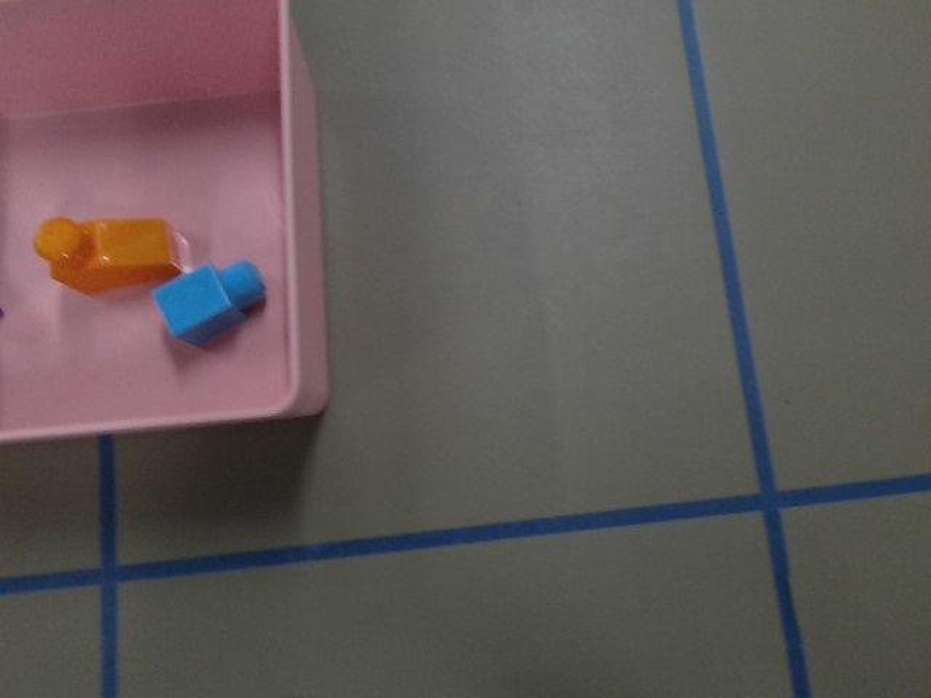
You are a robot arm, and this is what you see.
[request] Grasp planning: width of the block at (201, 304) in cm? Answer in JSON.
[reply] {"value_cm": 4.0}
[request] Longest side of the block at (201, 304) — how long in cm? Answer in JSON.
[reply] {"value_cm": 6.0}
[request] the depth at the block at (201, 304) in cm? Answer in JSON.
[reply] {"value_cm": 39.4}
